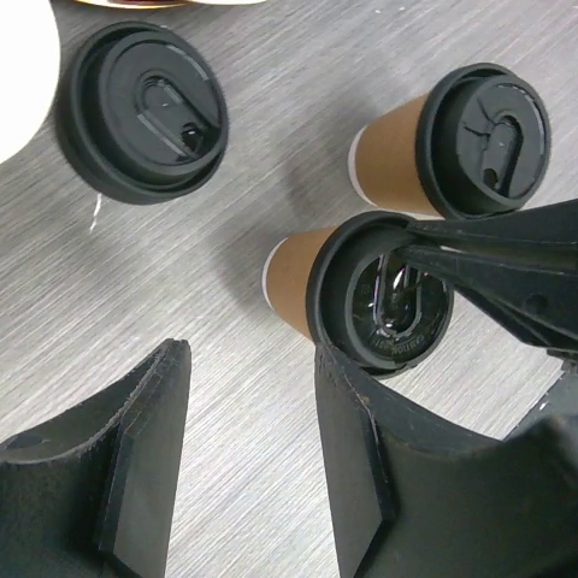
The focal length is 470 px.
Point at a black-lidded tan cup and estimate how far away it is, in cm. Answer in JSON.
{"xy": [461, 153], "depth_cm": 23.9}
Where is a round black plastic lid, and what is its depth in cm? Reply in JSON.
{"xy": [143, 113], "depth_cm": 22.8}
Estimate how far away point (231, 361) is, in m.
0.32
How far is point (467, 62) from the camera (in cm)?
36.4
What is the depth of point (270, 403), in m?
0.33
